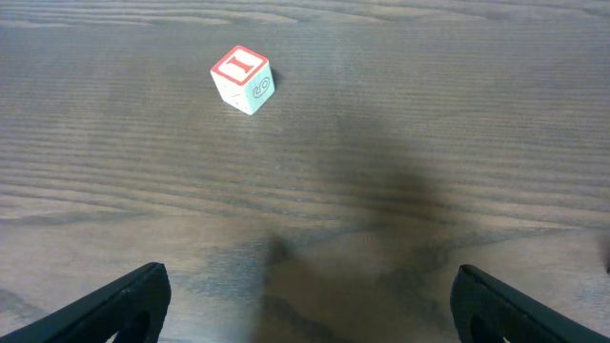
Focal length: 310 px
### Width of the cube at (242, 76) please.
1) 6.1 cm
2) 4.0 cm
2)

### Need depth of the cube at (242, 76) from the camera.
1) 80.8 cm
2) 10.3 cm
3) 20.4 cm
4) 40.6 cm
3)

